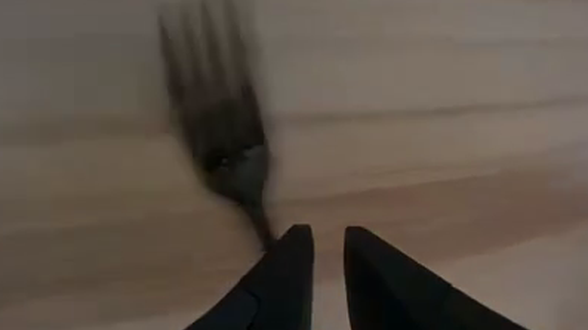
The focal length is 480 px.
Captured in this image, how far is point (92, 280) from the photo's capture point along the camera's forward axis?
121 millimetres

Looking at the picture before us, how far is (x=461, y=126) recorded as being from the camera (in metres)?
0.160

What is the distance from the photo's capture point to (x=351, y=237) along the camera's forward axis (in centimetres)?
9.9

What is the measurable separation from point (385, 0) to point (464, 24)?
3.1cm

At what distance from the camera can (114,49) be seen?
117 millimetres

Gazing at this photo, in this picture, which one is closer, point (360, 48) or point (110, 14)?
point (110, 14)

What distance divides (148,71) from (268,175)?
0.139ft

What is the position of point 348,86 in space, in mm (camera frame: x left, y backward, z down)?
(-16, -143, -23)

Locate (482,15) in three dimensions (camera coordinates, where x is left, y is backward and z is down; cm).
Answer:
(-6.2, -15.9, -5.0)

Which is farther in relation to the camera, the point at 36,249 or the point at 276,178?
the point at 276,178

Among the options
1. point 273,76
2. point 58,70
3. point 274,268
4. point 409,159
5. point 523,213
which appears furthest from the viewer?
point 523,213

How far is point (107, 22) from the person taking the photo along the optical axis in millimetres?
116

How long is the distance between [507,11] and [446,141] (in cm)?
5.0

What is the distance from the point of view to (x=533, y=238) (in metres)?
0.179

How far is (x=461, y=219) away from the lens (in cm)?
16.5

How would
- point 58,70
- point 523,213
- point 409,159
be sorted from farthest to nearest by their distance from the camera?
point 523,213
point 409,159
point 58,70

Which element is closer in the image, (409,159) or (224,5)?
(224,5)

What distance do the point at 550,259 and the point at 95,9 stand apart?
178 millimetres

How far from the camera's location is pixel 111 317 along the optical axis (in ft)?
0.405

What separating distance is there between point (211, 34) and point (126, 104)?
0.093 feet

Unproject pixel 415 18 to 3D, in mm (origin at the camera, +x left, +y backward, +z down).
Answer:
(-38, -149, -45)

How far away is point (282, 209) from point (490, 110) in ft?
0.268

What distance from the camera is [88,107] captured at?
116mm
